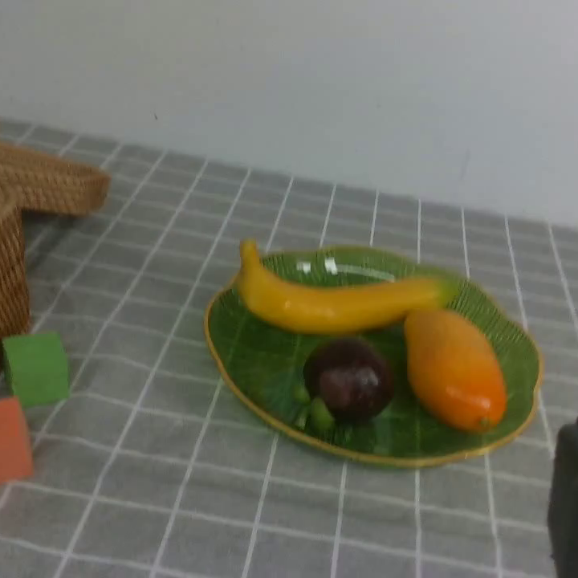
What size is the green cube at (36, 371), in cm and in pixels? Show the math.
Actual size ≈ 5.1 cm
Edges: (32, 334), (41, 404)
Apparent size = √((41 - 32)² + (404 - 334)²) = 71 px
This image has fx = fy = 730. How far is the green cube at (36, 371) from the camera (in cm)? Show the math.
Depth = focal length × actual size / apparent size = 730 × 5.1 / 71 = 52.4 cm
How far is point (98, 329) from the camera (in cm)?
58.1
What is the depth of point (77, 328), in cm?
57.7
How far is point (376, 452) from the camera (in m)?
0.505
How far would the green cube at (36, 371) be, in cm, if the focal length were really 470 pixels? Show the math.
Depth = focal length × actual size / apparent size = 470 × 5.1 / 71 = 33.8 cm
